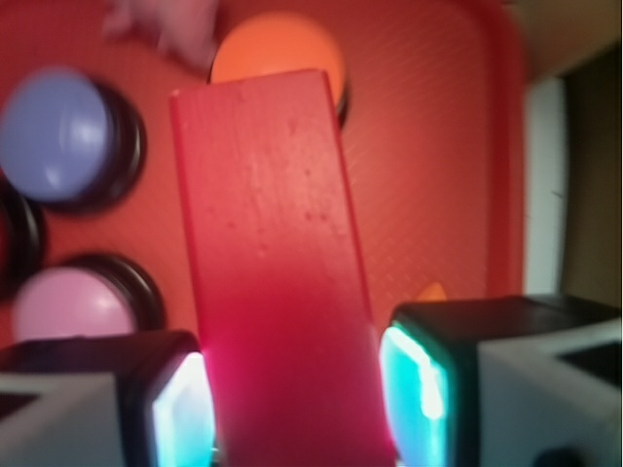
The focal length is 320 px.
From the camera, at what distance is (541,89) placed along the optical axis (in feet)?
0.681

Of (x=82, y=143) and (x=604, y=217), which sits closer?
(x=82, y=143)

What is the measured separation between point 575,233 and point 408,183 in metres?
0.126

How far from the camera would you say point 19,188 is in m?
0.164

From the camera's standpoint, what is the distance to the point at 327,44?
16.3 centimetres

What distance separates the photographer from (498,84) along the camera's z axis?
201 mm

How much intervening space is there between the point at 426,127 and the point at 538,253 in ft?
0.370

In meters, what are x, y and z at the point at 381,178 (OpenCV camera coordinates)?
(0.053, -0.037, 0.200)

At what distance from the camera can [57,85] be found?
162mm

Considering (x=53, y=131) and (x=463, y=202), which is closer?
(x=53, y=131)

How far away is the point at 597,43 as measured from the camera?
0.514ft

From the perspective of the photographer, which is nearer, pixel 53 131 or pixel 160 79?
pixel 53 131

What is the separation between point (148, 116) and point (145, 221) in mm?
66

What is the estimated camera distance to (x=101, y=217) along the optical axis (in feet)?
0.640

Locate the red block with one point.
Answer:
(274, 264)

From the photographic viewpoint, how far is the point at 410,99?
200 mm

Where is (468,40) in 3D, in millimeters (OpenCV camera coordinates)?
(116, -132, 203)

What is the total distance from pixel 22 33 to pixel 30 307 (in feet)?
0.619
